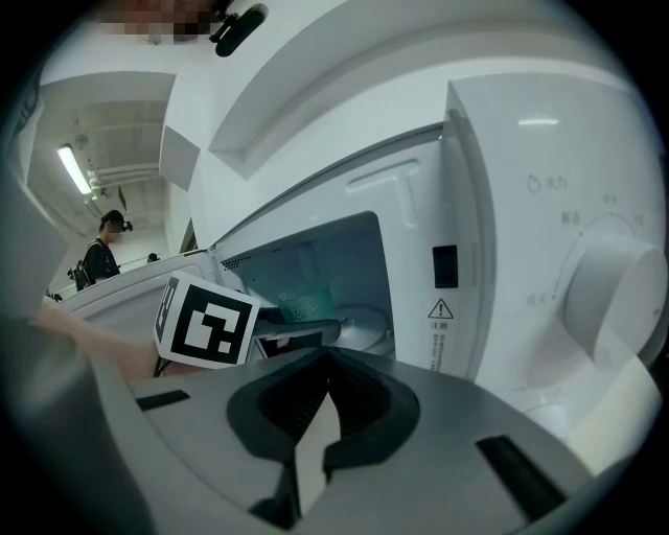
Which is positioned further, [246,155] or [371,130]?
[246,155]

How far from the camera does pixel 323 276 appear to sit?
0.45 metres

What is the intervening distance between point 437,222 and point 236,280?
30.6 centimetres

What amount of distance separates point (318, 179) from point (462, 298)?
10.4 centimetres

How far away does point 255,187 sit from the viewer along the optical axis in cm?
56.6

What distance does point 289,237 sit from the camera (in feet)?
0.44

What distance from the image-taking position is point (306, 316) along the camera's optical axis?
18.5cm

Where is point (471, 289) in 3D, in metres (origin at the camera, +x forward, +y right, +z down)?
(0.058, 0.062, 0.010)

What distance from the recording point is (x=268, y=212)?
12.7 cm

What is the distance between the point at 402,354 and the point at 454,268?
7.5 cm

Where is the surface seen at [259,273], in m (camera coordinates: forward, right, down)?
(0.320, -0.160, 0.013)

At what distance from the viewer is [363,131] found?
0.991 feet

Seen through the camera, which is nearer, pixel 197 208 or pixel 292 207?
pixel 292 207

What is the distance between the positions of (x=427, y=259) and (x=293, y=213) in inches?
3.69

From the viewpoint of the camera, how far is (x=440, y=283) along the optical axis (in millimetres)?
70

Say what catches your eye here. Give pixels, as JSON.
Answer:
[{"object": "microwave", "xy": [523, 261]}]

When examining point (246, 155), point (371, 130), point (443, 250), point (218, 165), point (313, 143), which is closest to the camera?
point (443, 250)

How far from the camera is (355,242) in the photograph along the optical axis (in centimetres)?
37.3
